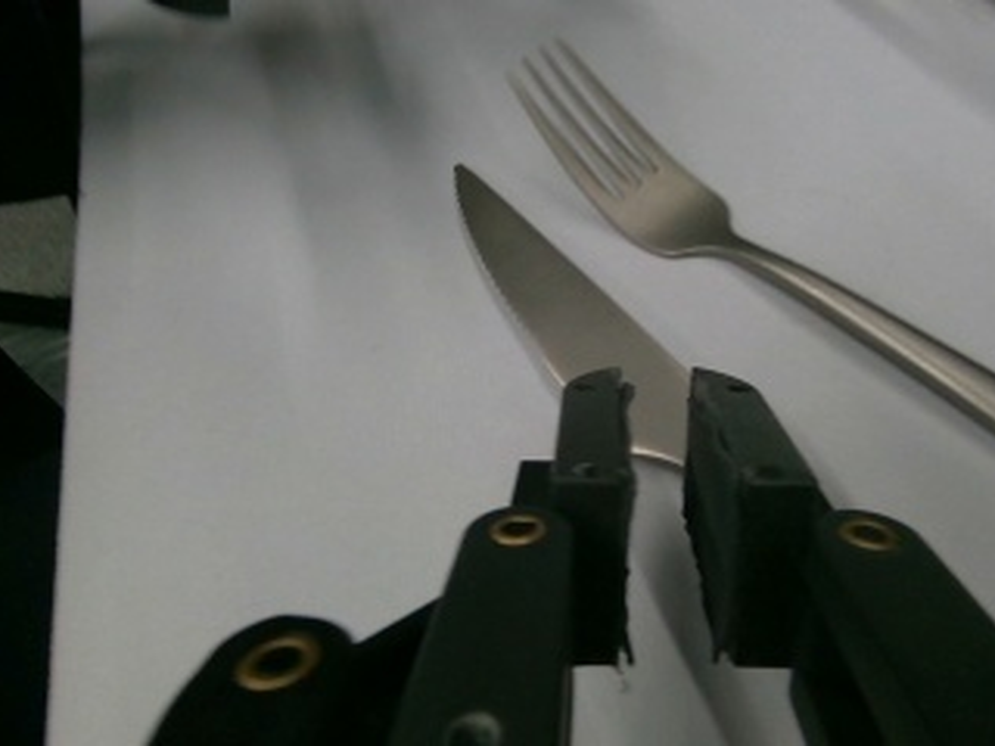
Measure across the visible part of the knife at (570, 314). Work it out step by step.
True size: about 2.2 cm
Edge pixels: (531, 357), (597, 286)
Size in pixels = sqrt((597 - 531)^2 + (357 - 286)^2) = 97 px
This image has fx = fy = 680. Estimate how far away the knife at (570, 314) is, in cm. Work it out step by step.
Depth = focal length * true size / size in pixels = 680 * 2.2 / 97 = 15.4 cm
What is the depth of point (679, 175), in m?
0.17
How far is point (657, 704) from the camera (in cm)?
10.9
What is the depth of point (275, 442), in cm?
15.2
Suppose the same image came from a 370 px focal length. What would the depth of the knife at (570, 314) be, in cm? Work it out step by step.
Depth = focal length * true size / size in pixels = 370 * 2.2 / 97 = 8.4 cm
